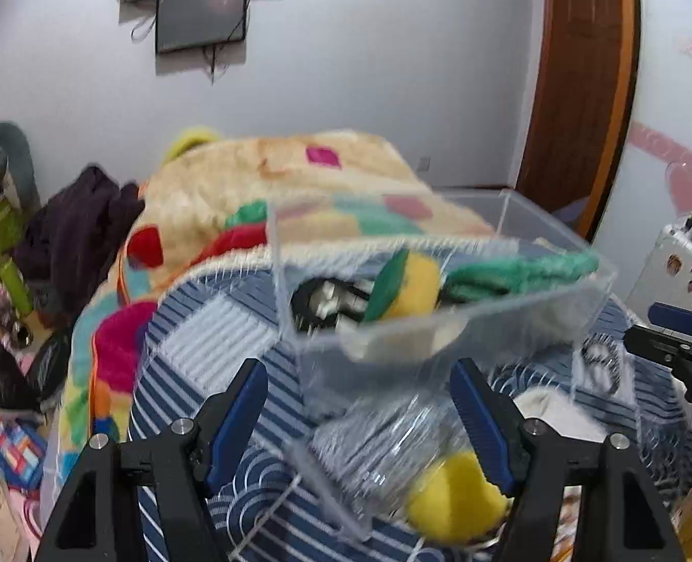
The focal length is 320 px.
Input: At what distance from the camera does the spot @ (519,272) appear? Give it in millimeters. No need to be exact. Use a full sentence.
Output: From the viewpoint of this photo, the spot @ (519,272) is 184 mm away.
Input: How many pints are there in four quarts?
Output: Eight pints
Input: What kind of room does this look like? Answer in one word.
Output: Bedroom
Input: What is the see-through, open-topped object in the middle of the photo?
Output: A clear plastic bin
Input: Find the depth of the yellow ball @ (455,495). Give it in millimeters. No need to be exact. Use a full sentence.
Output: In this image, the depth of the yellow ball @ (455,495) is roughly 109 mm.
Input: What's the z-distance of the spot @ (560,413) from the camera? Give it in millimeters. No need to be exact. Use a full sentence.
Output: The scene depth at the spot @ (560,413) is 134 mm.
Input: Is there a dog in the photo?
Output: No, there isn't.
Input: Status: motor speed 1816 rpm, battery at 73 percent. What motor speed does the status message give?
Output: 1816 rpm
